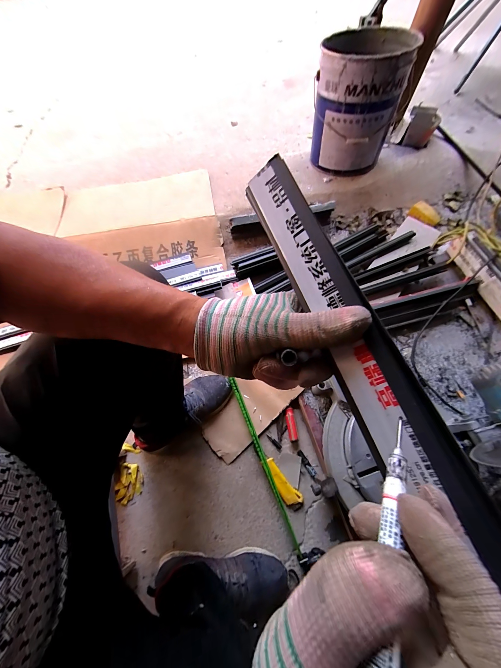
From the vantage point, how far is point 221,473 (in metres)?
0.634

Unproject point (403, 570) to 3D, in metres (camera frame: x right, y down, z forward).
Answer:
(0.057, 0.089, 0.091)

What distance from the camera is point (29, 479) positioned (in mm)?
269

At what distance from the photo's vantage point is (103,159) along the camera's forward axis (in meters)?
1.069

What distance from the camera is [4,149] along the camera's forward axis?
112.0 cm

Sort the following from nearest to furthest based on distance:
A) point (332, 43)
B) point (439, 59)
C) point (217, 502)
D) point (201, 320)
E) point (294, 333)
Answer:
point (294, 333) → point (201, 320) → point (217, 502) → point (332, 43) → point (439, 59)

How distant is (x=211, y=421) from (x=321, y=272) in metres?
0.582

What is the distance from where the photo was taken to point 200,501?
61.0 centimetres

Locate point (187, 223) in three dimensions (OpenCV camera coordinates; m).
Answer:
(-0.224, -0.393, 0.862)

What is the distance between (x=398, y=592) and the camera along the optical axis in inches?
3.46

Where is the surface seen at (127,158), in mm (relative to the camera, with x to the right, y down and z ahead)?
(-539, -770, 1067)

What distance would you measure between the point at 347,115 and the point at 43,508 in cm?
115.9

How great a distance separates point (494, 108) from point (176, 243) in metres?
1.589

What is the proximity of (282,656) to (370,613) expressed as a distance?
0.135ft

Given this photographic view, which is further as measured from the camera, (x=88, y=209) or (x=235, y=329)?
(x=88, y=209)

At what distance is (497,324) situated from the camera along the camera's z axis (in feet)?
2.466

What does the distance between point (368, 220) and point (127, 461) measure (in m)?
1.113

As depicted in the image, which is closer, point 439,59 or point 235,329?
point 235,329

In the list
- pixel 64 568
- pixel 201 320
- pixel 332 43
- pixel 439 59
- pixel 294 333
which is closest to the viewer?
pixel 294 333

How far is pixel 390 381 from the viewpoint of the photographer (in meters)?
0.165

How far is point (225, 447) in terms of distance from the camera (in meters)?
0.643

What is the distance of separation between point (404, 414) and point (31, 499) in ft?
1.197

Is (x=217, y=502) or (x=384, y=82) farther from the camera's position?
(x=384, y=82)
